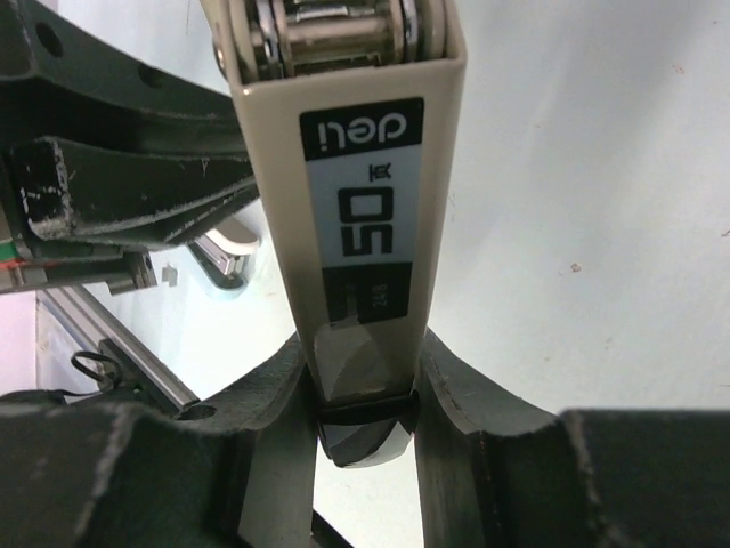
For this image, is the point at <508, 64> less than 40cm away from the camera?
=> yep
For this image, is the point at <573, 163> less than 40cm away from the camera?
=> yep
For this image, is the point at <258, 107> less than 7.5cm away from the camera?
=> yep
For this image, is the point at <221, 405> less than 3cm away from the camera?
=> nope
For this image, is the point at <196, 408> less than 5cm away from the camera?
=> nope
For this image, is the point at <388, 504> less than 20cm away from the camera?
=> nope
